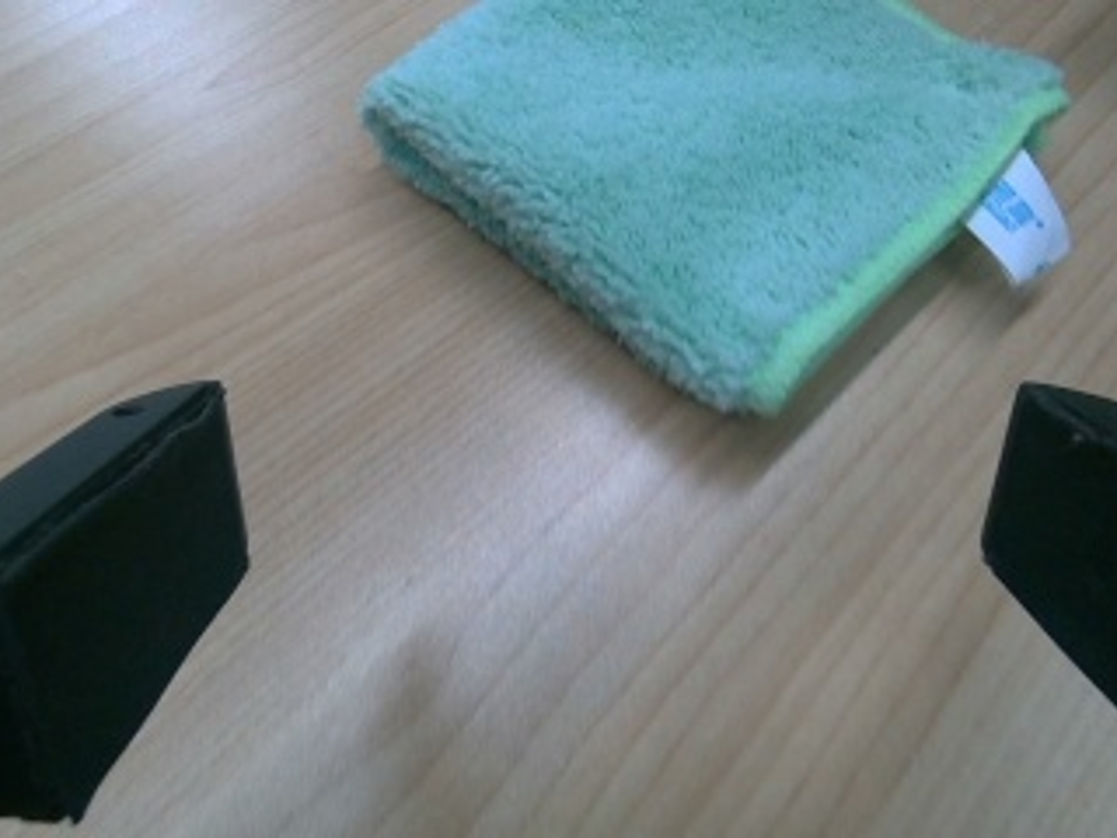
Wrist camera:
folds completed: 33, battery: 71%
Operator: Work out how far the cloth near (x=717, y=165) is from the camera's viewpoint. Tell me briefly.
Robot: Maybe 171 millimeters.
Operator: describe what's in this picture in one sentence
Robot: a folded, fuzzy green cloth with a white tag lies on a light wood-grain surface, with two black gripper fingers at the sides of the view.
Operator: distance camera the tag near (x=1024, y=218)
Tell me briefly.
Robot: Looks like 163 millimeters.
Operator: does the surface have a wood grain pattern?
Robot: yes, it has a visible wood grain.
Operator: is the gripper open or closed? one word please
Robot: open
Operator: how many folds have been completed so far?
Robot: 33 folds have been completed.
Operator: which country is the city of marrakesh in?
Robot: morocco
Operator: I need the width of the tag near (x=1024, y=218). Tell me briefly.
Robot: Looks like 22 millimeters.
